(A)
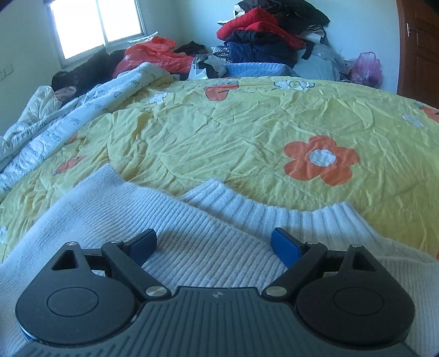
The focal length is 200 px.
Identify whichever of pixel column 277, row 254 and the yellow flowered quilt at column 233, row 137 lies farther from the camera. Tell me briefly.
The yellow flowered quilt at column 233, row 137 is deeper.
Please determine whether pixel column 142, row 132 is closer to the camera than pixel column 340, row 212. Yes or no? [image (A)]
No
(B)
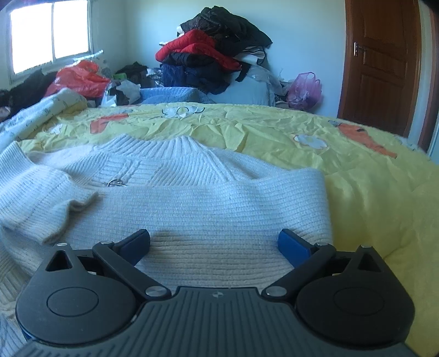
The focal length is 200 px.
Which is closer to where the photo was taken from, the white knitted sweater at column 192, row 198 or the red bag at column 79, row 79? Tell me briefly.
It's the white knitted sweater.
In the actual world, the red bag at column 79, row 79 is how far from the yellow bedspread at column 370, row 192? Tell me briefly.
The distance is about 1.042 m.
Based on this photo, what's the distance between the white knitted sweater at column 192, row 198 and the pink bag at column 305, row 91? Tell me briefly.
Straight line: 1.729 m.
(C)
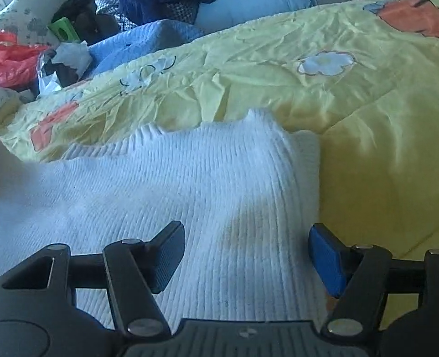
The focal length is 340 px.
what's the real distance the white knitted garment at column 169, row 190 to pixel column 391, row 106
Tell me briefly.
approx 0.185 m
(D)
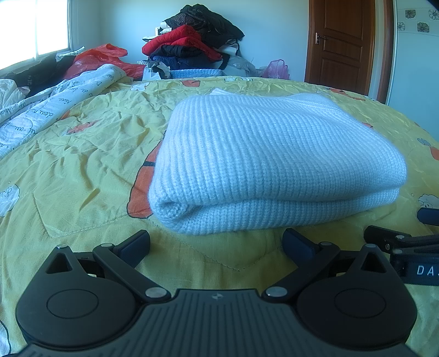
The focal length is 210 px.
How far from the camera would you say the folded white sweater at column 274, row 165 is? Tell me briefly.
It's 0.123 m away.
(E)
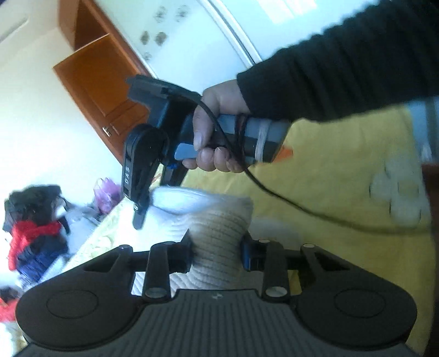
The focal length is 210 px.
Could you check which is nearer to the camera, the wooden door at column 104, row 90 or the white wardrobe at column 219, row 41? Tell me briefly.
Looks like the white wardrobe.
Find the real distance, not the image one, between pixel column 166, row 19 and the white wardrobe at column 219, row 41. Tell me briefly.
approx 0.369 m
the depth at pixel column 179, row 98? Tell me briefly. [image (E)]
0.196 m, roughly.
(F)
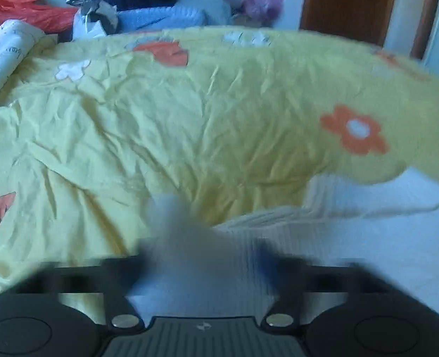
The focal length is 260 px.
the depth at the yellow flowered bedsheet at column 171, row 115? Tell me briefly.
Depth: 0.281 m.
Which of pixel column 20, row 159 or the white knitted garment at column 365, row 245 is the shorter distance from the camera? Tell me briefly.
The white knitted garment at column 365, row 245.
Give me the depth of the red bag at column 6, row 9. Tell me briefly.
0.432 m from the camera.
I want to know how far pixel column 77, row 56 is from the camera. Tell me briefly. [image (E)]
1.731 m from the camera.
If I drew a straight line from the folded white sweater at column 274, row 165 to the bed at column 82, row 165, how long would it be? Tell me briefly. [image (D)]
I'd say 0.227 m.
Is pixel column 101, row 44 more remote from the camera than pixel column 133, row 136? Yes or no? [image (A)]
Yes
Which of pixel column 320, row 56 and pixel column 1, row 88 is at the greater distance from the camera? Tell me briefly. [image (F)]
Pixel column 320, row 56 is the farther one.
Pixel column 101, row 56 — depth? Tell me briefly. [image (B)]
I'd estimate 1.687 m.
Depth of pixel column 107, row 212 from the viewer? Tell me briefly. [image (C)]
Maybe 0.241 m.
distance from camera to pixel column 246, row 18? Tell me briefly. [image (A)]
Pixel column 246, row 18 sits about 1.145 m away.
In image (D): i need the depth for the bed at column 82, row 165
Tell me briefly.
Roughly 0.220 m.
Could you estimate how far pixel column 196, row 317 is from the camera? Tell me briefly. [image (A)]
0.047 m, roughly.
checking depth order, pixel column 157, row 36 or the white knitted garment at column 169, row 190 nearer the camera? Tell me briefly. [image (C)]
The white knitted garment at column 169, row 190, it seems.
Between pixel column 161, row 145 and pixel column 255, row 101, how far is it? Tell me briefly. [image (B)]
About 1.351 m apart.
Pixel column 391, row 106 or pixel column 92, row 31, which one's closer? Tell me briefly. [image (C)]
Closer: pixel column 391, row 106
